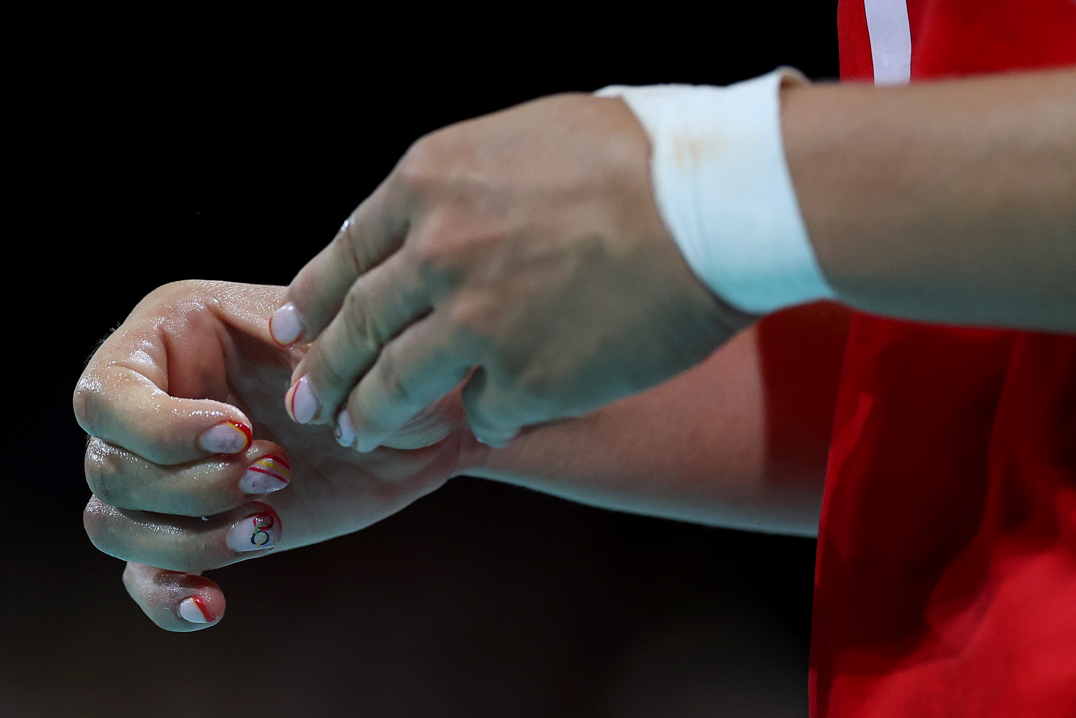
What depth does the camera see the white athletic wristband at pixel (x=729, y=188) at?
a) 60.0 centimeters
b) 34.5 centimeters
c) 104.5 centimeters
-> b)
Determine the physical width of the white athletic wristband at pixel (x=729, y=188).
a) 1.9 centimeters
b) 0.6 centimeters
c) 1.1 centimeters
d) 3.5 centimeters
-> d)
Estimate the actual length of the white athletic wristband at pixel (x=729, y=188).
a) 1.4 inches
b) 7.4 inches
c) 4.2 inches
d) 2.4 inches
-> d)
